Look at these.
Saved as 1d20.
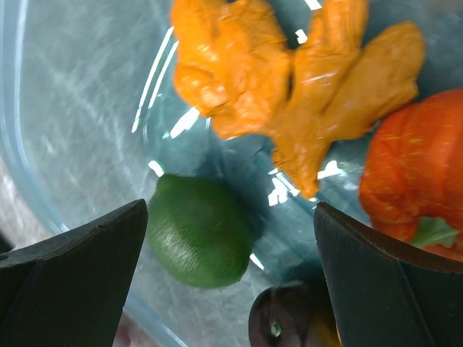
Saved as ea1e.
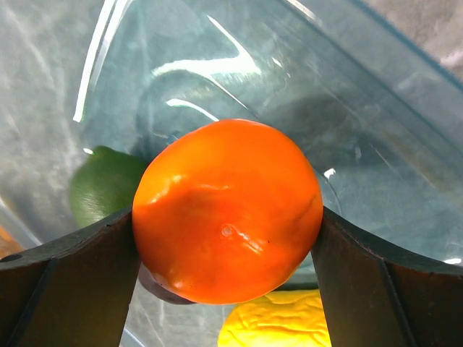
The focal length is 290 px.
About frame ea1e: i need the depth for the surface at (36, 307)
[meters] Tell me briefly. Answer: The depth is 0.07 m.
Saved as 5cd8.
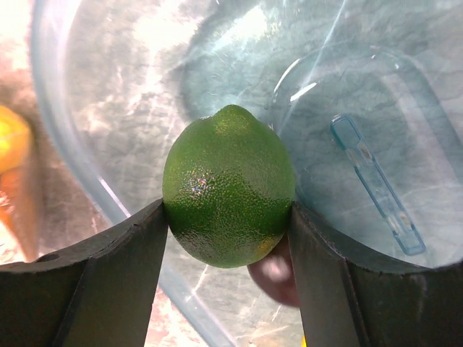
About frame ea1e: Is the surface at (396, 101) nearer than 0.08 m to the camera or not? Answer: No.
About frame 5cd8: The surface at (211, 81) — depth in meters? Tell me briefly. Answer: 0.20 m.
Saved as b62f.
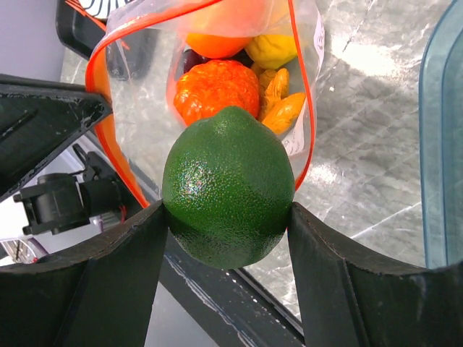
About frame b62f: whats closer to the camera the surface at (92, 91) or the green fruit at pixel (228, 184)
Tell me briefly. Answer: The green fruit at pixel (228, 184) is in front.
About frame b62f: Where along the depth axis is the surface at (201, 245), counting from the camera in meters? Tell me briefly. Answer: About 0.13 m.
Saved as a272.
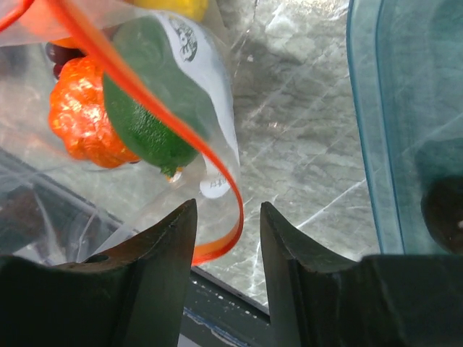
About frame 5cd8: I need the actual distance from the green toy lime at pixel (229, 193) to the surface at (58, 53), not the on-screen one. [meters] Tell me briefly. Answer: 0.20 m or so.
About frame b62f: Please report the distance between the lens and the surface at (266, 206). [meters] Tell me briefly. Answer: The surface at (266, 206) sits about 0.12 m away.
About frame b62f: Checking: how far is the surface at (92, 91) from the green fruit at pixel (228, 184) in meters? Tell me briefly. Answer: About 0.10 m.
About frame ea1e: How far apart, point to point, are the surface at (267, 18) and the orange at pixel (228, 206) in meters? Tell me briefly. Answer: I get 0.12 m.
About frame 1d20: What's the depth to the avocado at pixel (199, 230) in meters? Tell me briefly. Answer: 0.17 m or so.
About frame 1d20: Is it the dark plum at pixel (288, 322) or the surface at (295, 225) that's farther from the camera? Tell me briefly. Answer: I think the surface at (295, 225).
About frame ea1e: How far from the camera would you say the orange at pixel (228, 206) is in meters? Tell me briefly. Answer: The depth is 0.10 m.
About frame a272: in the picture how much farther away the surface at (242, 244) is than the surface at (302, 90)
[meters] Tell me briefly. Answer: 0.09 m behind.
